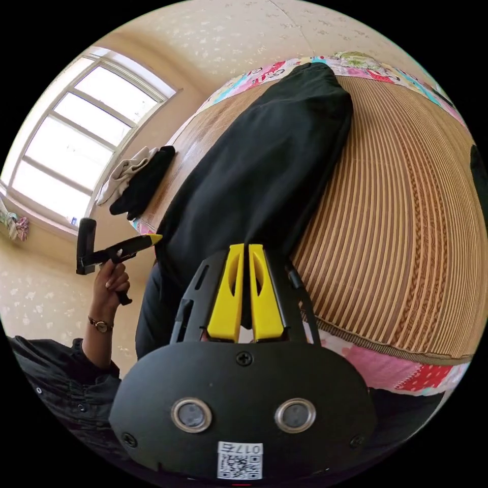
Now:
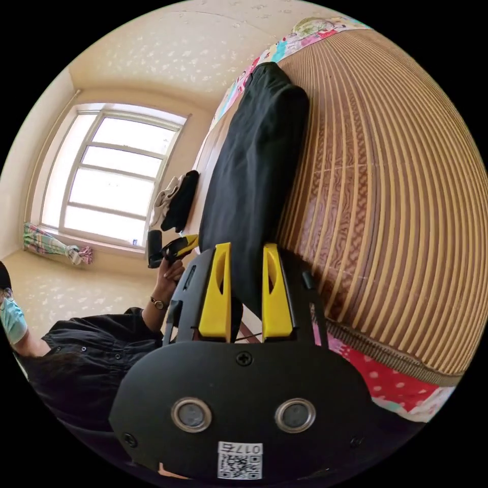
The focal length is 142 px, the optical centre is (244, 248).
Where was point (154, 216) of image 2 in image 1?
[105, 192]
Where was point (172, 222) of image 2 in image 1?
[127, 204]
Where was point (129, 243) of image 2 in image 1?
[68, 222]
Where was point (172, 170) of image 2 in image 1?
[139, 142]
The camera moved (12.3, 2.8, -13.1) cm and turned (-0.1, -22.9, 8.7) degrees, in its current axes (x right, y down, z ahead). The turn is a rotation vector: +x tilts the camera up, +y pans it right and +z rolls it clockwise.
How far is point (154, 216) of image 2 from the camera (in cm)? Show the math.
Match in image 1: (105, 192)
Lens distortion: too large to triangulate
Depth by eye ~ 72.6 cm
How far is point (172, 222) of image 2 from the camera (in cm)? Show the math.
Match in image 1: (127, 204)
Lens distortion: too large to triangulate
Depth by eye ~ 77.9 cm
